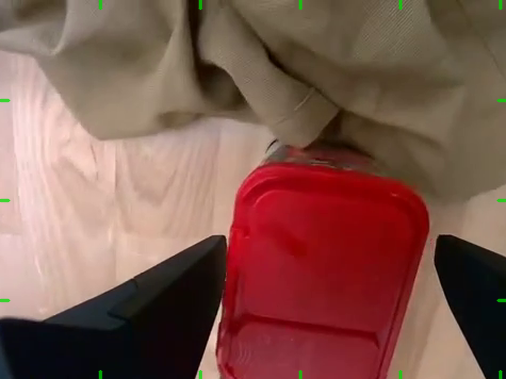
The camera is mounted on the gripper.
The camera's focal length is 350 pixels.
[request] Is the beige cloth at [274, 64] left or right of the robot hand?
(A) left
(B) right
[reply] (A)
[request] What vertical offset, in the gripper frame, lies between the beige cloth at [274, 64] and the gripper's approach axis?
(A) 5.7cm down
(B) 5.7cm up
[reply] (B)
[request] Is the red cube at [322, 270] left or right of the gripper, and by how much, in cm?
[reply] 0.4cm left
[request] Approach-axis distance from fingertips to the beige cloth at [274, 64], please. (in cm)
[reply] 1.7cm
